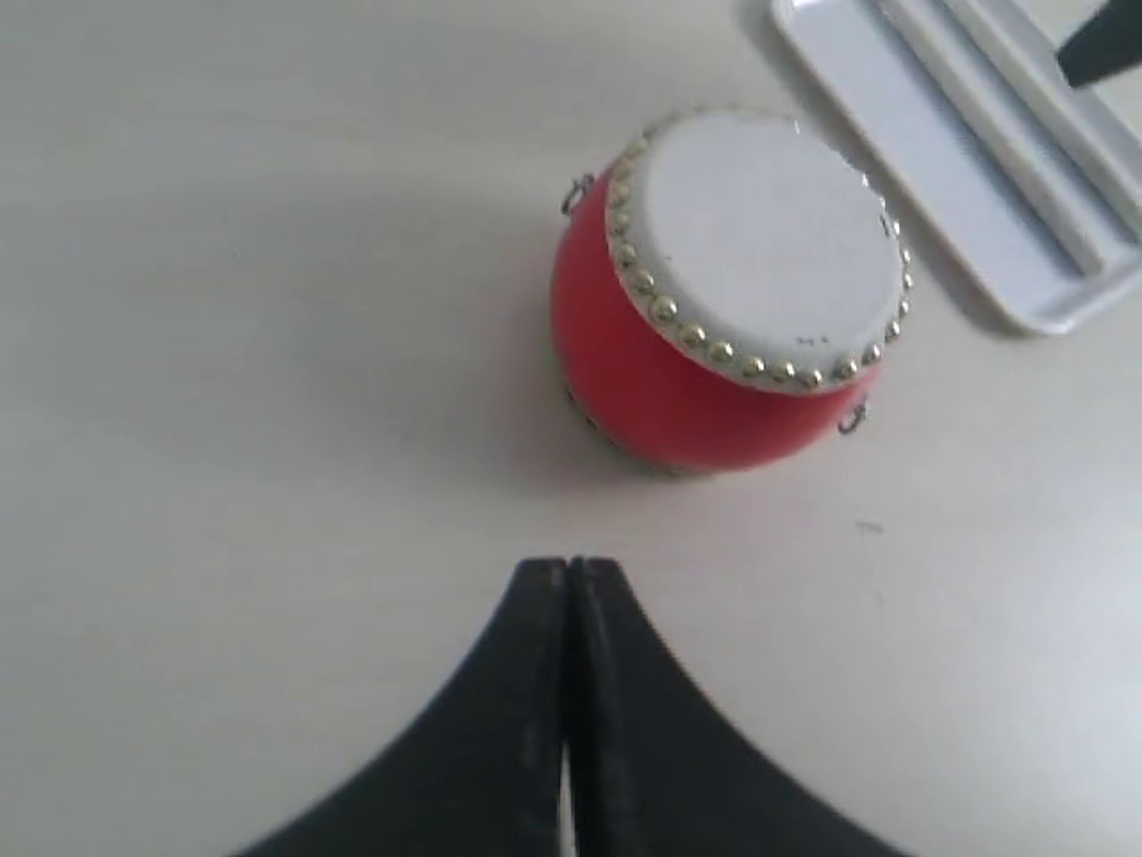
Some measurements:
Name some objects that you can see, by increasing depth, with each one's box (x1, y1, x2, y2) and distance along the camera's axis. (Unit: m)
1. red drum: [551, 109, 912, 471], 0.306 m
2. white tray: [771, 0, 1142, 334], 0.532 m
3. white stick: [881, 0, 1113, 275], 0.548 m
4. white stick: [942, 0, 1142, 237], 0.558 m

